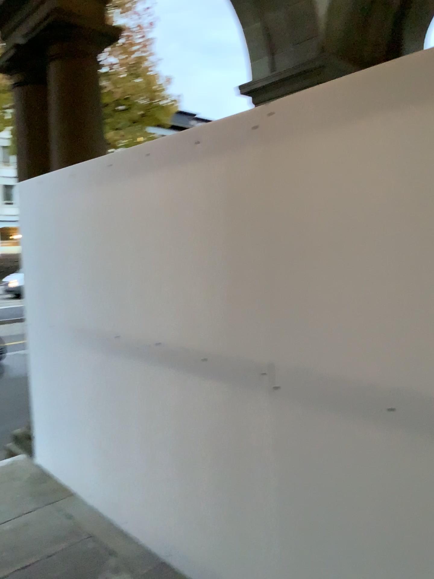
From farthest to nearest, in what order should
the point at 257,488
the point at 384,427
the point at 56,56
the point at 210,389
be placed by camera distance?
the point at 56,56
the point at 210,389
the point at 257,488
the point at 384,427

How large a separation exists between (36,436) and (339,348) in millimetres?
3085

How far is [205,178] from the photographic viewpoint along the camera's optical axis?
209cm

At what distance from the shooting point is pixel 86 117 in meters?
3.26

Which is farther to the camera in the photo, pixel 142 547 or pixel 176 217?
pixel 142 547

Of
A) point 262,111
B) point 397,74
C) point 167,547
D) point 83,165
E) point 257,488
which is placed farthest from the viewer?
point 83,165

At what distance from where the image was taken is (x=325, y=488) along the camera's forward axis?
1721 mm

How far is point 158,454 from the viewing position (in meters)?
2.52

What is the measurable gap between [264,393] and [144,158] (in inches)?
51.8

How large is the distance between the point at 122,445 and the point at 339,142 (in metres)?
2.10

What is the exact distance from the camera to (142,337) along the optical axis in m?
2.56

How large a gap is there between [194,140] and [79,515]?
2244mm

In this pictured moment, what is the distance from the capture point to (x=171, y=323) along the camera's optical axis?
2355 millimetres

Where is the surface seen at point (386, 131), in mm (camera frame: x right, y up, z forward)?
(516, 460, 1451)

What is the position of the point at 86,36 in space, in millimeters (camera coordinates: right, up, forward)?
(-886, 1680, 3264)

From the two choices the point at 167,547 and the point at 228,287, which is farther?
the point at 167,547

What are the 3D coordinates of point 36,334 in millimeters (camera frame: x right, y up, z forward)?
(-1381, -396, 3682)

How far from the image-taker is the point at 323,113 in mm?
1619

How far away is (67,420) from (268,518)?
1925mm

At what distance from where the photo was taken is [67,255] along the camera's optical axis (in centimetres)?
315

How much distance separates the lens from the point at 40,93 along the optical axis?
148 inches

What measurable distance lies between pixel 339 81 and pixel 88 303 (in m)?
2.02

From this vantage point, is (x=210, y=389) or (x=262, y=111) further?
(x=210, y=389)
